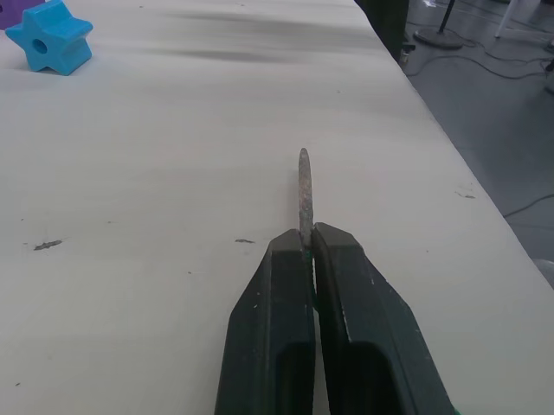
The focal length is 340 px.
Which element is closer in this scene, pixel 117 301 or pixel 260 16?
pixel 117 301

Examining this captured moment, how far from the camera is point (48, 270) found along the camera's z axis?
0.332ft

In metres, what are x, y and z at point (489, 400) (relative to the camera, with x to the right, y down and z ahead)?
(0.054, 0.049, 0.085)

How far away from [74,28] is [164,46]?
0.060 m

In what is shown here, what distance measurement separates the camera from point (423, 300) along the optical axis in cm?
10.5

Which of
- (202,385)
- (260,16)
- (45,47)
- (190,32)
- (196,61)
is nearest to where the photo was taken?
(202,385)

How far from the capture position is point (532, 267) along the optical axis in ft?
0.390

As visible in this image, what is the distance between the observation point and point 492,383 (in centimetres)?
8.8

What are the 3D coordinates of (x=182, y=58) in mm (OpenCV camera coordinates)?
(-62, -98, 222)

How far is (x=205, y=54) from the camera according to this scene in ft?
0.755

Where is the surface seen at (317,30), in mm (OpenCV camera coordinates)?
(35, -150, 288)

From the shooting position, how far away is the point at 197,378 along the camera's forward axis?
0.082 meters

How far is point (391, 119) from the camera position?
0.187 m

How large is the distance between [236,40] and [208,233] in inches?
7.60

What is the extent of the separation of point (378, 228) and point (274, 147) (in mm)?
61

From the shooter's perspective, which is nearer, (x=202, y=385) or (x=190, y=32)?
(x=202, y=385)

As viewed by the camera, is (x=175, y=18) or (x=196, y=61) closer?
(x=196, y=61)

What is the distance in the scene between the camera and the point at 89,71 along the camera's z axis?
19.7cm

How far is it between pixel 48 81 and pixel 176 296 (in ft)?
0.525

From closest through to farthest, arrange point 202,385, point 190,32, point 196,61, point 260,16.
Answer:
point 202,385, point 196,61, point 190,32, point 260,16

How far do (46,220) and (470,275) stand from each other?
145 mm

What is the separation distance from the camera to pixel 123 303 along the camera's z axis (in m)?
0.095

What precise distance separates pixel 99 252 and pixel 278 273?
0.215ft
